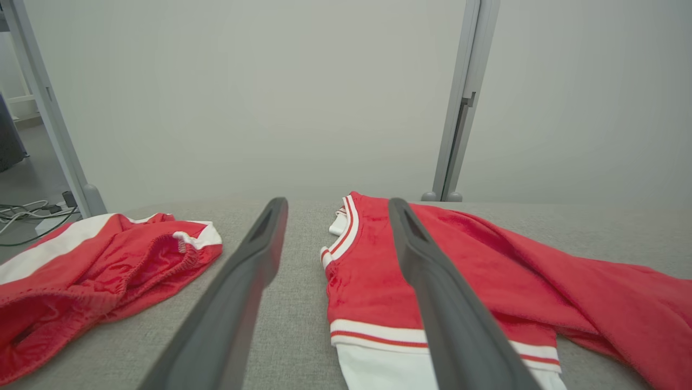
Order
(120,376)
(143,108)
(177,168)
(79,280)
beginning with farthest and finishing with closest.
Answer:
1. (177,168)
2. (143,108)
3. (79,280)
4. (120,376)

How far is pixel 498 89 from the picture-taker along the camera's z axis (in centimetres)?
60.3

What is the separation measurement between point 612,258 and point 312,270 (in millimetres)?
341

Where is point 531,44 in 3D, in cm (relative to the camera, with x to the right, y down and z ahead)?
(39.9, -31.2, 56.0)

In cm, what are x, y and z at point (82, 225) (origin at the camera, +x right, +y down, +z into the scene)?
(-30.1, 4.2, 28.7)

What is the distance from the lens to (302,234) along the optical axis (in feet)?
1.087

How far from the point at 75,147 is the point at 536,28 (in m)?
1.157

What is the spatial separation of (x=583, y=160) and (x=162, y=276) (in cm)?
91.3

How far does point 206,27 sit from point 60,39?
1.156 feet

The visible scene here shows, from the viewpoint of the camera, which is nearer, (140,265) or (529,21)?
(140,265)

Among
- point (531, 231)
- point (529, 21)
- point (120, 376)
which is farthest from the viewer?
point (529, 21)

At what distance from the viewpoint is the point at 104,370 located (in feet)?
0.589

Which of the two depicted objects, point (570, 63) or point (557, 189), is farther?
point (557, 189)

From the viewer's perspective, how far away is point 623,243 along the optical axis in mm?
321

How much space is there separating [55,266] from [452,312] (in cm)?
33.2

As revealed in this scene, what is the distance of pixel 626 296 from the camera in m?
0.204

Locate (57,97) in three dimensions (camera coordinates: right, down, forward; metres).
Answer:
(-0.718, -0.224, 0.611)

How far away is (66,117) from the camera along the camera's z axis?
0.634 metres

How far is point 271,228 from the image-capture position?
8.7 cm

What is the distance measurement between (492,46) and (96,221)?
29.41 inches

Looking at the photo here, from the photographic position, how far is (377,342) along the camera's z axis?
196 millimetres

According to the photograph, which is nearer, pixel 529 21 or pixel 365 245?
pixel 365 245

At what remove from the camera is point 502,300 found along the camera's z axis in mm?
211
